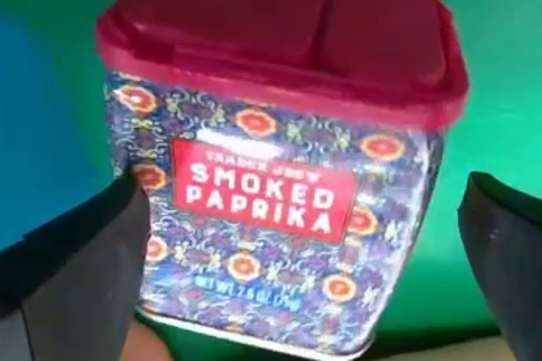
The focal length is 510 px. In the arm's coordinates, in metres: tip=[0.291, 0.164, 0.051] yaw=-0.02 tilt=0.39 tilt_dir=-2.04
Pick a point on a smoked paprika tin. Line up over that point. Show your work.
Smoked paprika tin: at (276, 156)
Going straight down, the gripper lands at: (303, 202)
Gap right in the image: about -0.005 m
Gap up in the image: about 0.017 m
Image right, in the arm's axes = (cos(yaw), sin(yaw)) = (cos(-0.02), sin(-0.02)) = (1.000, -0.020)
Image up, in the arm's axes = (-sin(yaw), cos(yaw)) = (0.020, 1.000)
Move = gap right * image right + gap up * image up = -0.005 * (1.000, -0.020) + 0.017 * (0.020, 1.000) = (-0.005, 0.017) m
New position = tip + move = (0.291, 0.164) + (-0.005, 0.017) = (0.286, 0.181) m
Length of the move = sqrt((-0.005)^2 + 0.017^2) = 0.018 m
Lined up to begin with (within 0.02 m)? 0.018 < 0.02, so yes
